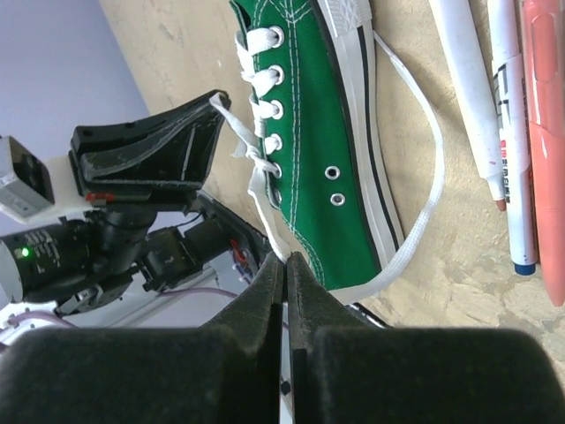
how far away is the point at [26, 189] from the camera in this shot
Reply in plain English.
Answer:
26 centimetres.
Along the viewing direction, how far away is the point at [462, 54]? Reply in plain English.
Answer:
Around 15 centimetres.
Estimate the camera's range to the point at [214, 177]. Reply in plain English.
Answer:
58 centimetres or so.
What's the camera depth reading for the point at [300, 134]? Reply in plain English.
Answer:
It's 20 centimetres away.
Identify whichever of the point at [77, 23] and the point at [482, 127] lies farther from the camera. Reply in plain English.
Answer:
The point at [77, 23], it's more distant.
